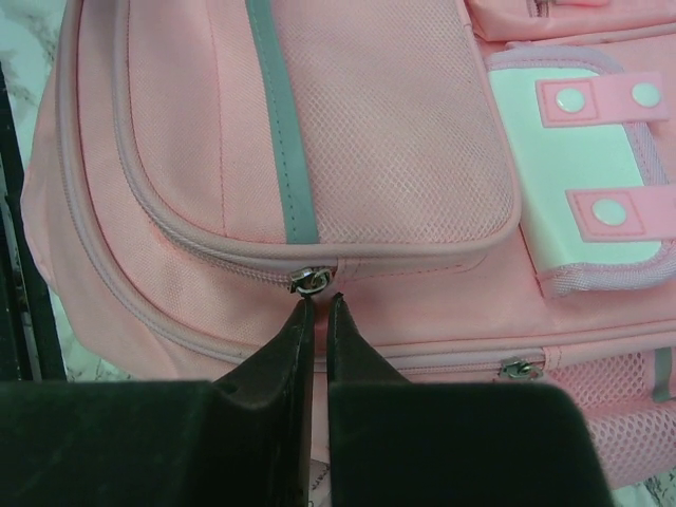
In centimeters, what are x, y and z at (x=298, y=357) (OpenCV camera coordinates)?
(-1.0, 2.3, 9.4)

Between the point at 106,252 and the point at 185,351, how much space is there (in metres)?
0.044

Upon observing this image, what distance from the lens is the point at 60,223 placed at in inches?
6.63

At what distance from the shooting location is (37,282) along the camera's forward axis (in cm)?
32.3

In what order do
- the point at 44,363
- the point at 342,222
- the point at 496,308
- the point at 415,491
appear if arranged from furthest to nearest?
the point at 44,363
the point at 496,308
the point at 342,222
the point at 415,491

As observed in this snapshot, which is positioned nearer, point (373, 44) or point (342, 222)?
point (342, 222)

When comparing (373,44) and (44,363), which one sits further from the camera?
(44,363)

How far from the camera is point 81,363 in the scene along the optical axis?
0.298 metres

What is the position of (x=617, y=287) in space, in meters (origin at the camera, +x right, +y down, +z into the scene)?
(0.101, 0.012, 0.150)

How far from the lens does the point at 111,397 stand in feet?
0.110

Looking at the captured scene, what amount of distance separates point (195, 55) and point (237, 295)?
0.289 ft

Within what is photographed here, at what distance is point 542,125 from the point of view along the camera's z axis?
17.7 centimetres

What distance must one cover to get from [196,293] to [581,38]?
21.0 centimetres

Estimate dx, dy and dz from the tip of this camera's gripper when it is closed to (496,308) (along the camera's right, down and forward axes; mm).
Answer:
(63, 0, 2)

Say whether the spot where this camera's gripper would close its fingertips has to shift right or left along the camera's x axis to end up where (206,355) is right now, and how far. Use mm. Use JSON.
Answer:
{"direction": "left", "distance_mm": 40}

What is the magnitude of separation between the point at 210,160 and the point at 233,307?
5.0 cm

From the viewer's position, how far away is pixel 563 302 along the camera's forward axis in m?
0.156

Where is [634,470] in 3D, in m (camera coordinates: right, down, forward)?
(0.110, 0.080, 0.153)

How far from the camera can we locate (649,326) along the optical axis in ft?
0.506

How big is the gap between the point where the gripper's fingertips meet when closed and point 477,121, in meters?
0.091

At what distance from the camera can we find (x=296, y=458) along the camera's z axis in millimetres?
72

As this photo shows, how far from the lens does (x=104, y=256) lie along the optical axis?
0.144 m

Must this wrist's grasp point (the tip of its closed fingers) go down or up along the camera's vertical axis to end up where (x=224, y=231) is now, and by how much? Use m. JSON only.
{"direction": "up", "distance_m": 0.027}

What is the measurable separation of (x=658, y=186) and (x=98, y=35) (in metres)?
0.232

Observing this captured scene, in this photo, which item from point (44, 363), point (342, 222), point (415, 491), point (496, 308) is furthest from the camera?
point (44, 363)

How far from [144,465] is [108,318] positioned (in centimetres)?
15.6

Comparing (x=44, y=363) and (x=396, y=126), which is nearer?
(x=396, y=126)
